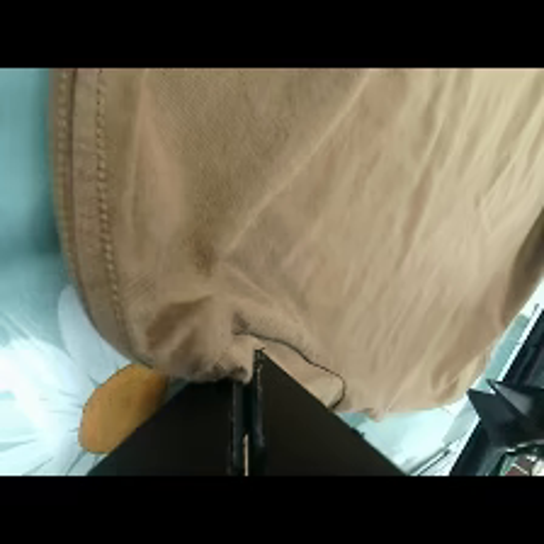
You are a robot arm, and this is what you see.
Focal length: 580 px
Compare the depth of the point at column 23, row 348 and the point at column 15, row 134. Which is farther?
the point at column 23, row 348

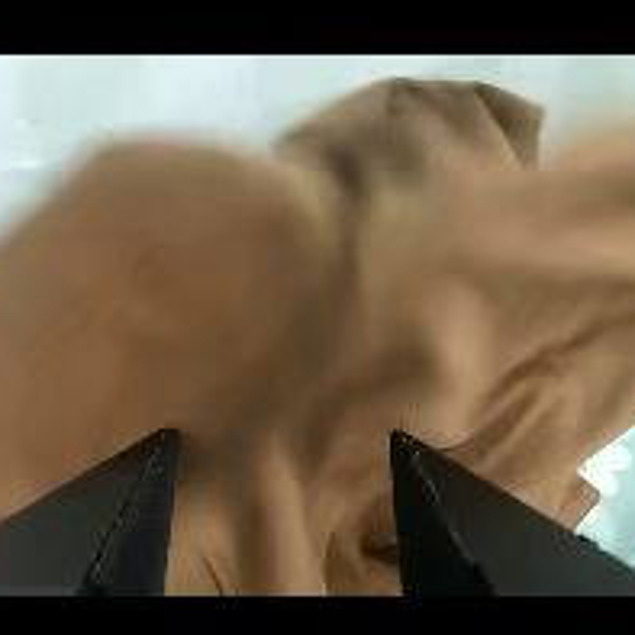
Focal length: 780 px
Compare the depth of the point at column 365, row 101 and the point at column 140, row 117. Which is farther?
the point at column 365, row 101

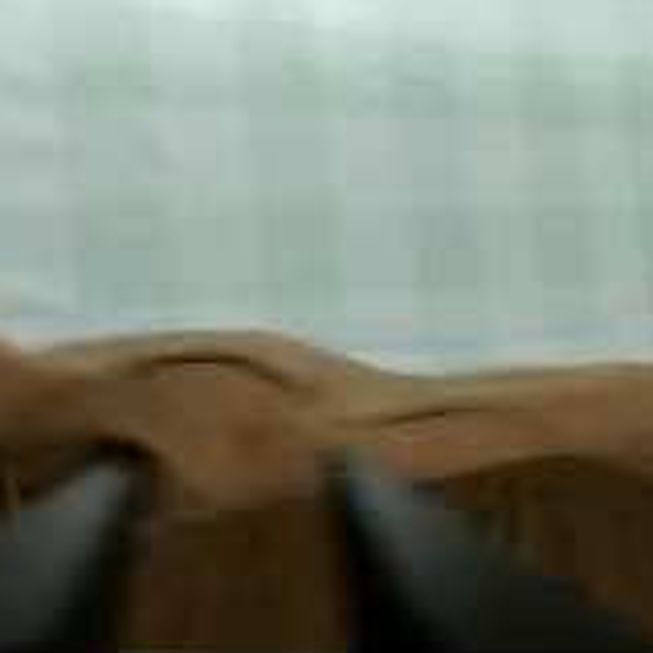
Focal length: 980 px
Compare the depth of the point at column 495, row 332 and the point at column 95, row 238. Which is farther?
the point at column 495, row 332

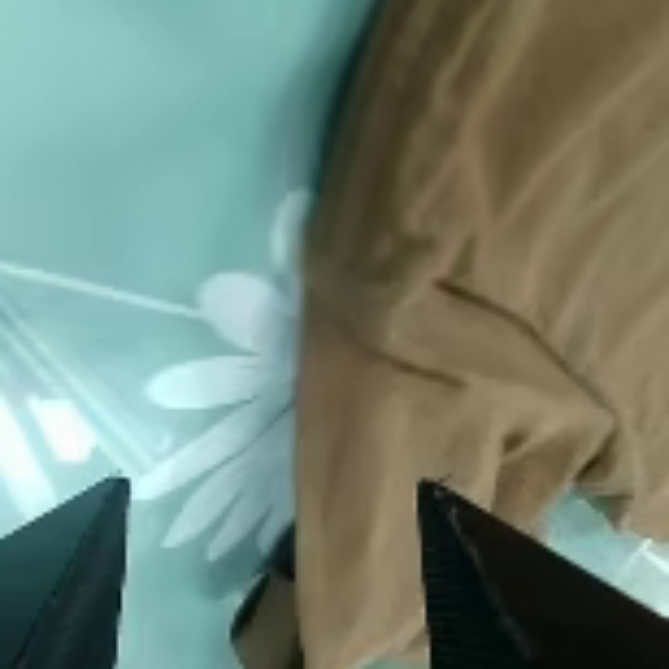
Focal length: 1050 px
Compare the depth of the point at column 228, row 662 and the point at column 262, row 93. Which is farther?
the point at column 228, row 662

